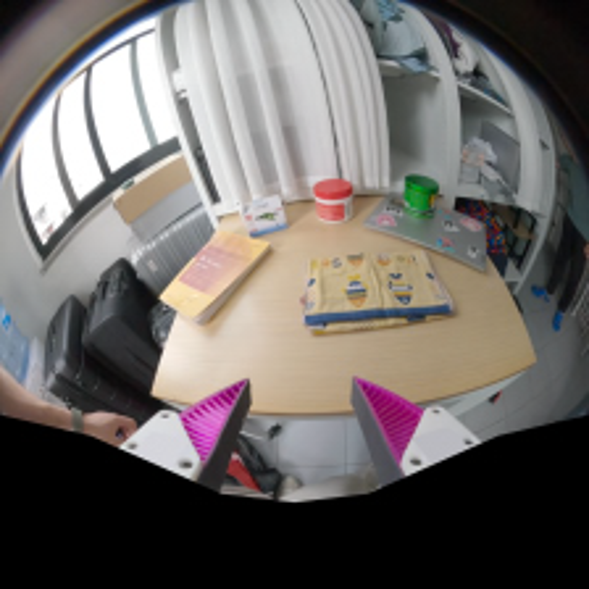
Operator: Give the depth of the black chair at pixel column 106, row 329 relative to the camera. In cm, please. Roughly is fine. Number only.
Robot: 59
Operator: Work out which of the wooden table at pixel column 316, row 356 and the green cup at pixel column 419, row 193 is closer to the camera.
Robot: wooden table
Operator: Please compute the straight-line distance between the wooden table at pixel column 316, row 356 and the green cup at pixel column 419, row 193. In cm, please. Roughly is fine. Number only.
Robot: 44
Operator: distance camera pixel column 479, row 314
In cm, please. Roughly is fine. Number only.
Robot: 31
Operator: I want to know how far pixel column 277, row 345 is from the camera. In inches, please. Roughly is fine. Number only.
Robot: 14
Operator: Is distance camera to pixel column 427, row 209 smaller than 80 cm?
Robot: yes
